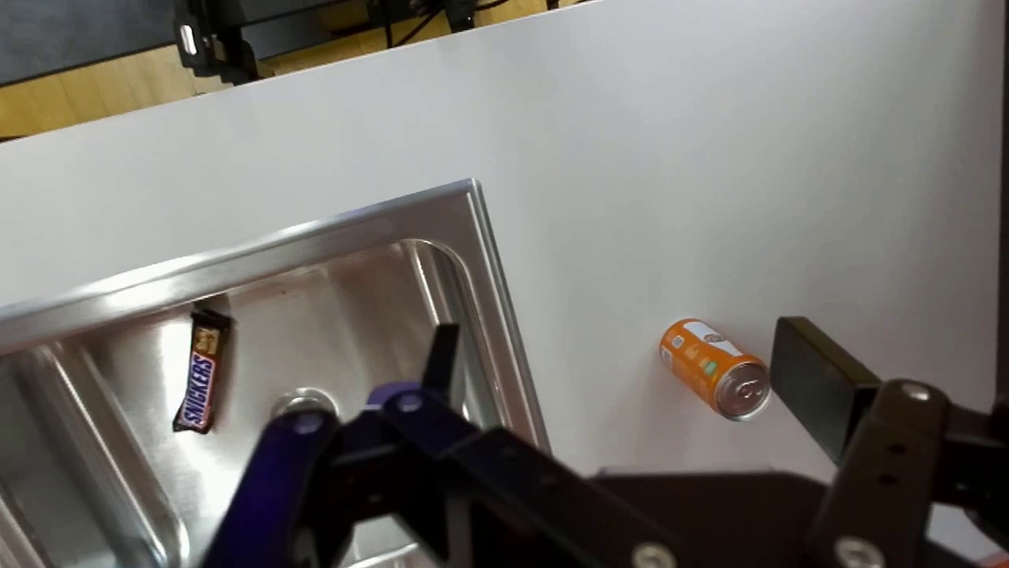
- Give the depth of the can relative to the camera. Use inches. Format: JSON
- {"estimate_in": 19.2}
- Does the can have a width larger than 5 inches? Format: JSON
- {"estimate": false}
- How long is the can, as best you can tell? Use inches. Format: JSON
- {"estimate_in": 4.3}
